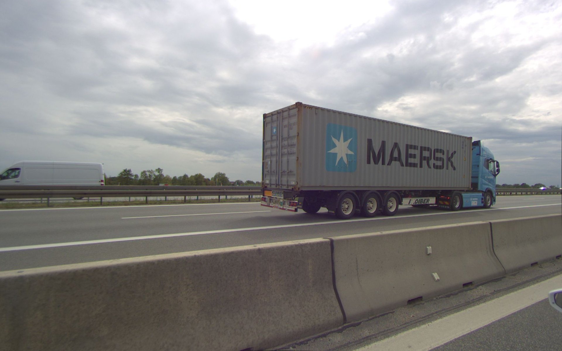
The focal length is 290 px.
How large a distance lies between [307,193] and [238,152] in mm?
2807

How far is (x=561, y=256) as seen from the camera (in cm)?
578

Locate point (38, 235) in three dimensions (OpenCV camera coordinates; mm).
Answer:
(-5736, 1293, 6749)

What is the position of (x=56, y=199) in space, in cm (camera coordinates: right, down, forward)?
(-1254, 118, 1598)

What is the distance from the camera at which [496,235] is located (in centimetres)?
512

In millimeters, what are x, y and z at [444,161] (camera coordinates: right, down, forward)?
(8397, -788, 15017)

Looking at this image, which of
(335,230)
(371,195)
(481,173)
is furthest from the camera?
(481,173)

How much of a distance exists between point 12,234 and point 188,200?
946 centimetres

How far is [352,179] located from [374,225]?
8.31ft

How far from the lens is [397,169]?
12850 mm

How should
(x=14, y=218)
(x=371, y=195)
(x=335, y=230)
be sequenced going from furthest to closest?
(x=371, y=195)
(x=14, y=218)
(x=335, y=230)

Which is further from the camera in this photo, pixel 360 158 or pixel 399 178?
pixel 399 178

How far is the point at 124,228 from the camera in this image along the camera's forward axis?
303 inches

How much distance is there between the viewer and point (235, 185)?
10411 millimetres

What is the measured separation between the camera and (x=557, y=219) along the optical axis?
662cm

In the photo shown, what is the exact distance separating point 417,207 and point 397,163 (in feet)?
12.0

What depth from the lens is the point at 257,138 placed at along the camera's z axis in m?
8.98

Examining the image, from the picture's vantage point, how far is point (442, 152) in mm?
14924

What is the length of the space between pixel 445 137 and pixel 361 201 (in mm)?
7112

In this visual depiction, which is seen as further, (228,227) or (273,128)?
(273,128)

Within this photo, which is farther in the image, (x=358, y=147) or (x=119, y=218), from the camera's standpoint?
(x=358, y=147)

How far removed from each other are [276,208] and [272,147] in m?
3.32

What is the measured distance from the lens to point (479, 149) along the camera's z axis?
17465 millimetres
